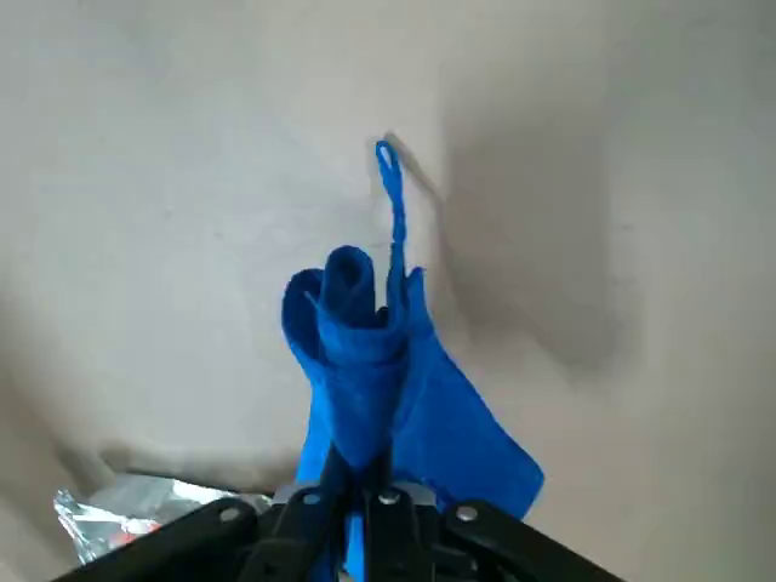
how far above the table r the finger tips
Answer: 4.5 in
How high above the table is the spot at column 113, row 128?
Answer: 0.0 in
